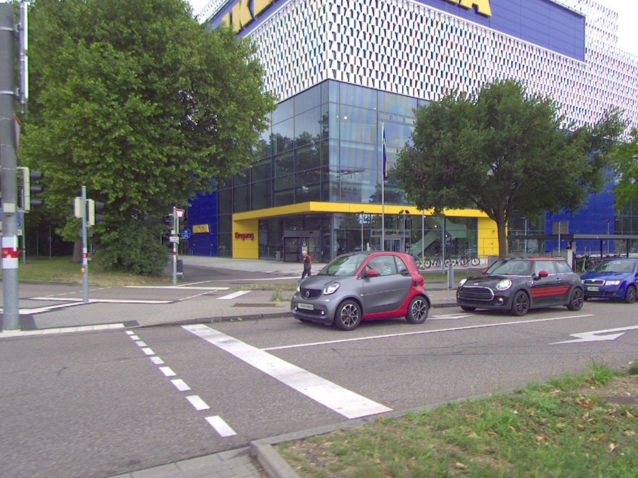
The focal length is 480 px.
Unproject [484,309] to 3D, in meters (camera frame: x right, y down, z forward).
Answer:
(4.33, 1.79, 12.82)

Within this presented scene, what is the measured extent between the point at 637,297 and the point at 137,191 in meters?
21.5

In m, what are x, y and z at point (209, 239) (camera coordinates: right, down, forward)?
(-14.37, 0.02, 62.47)

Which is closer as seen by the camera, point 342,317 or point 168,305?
point 342,317

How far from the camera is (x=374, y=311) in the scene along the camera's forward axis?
975 centimetres

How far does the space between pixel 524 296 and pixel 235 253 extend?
153ft

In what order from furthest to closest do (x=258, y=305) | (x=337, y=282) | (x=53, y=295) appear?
(x=53, y=295) → (x=258, y=305) → (x=337, y=282)

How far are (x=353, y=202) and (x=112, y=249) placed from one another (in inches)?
903

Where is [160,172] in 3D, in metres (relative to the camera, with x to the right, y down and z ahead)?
(-8.21, -3.31, 24.57)

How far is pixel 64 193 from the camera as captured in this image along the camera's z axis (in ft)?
79.4

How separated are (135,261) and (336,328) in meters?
18.9

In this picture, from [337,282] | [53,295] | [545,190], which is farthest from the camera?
[545,190]

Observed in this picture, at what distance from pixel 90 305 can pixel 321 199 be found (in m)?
28.7

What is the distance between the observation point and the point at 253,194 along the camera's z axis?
78306 millimetres

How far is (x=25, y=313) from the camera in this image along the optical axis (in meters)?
11.5

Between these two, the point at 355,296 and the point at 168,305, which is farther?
the point at 168,305

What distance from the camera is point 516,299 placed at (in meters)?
12.0

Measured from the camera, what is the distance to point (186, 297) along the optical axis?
15.2 metres

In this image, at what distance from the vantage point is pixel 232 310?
1118 cm

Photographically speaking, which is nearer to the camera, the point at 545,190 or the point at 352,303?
the point at 352,303

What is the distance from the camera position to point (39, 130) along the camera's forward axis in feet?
76.7

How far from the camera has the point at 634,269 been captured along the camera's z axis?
16.1 metres

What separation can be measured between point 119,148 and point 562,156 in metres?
23.3
